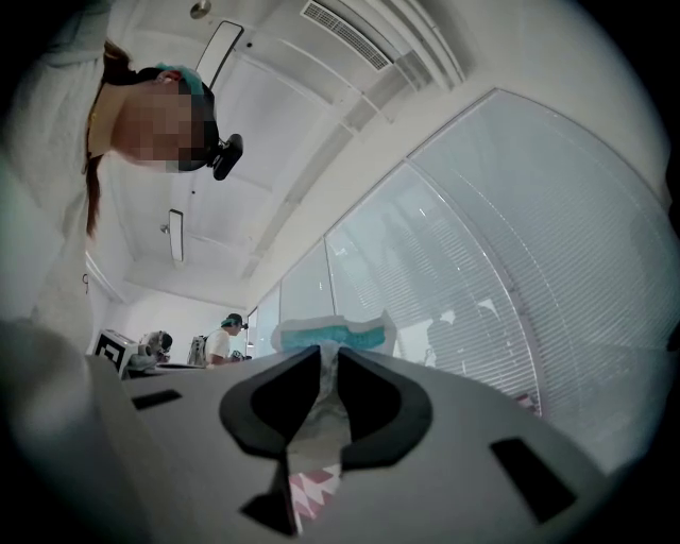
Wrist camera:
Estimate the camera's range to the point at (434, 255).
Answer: 0.831m
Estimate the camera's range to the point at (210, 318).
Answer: 3.067m
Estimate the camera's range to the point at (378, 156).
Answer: 1.389m
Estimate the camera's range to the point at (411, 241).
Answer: 0.963m
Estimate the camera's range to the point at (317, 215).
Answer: 2.040m
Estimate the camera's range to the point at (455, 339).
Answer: 0.634m
